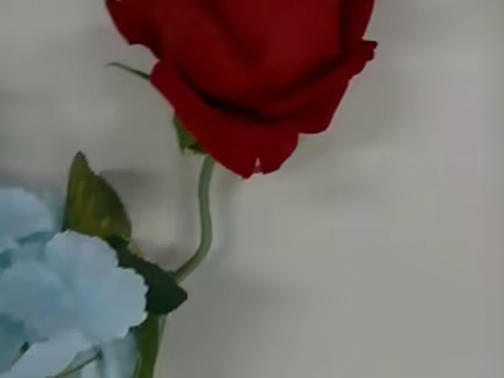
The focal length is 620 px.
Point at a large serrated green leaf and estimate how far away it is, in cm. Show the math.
Pixel: (92, 202)
Endpoints: (66, 192), (119, 199)
Size in the image = √((119 - 66)² + (199 - 192)²) = 53 px
True size ≈ 2.1 cm
Depth = focal length × true size / size in the image = 620 × 2.1 / 53 = 24.6 cm
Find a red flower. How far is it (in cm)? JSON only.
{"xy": [249, 27], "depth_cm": 18.3}
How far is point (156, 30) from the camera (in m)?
0.206
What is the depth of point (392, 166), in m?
0.243
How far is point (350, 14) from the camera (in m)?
0.190
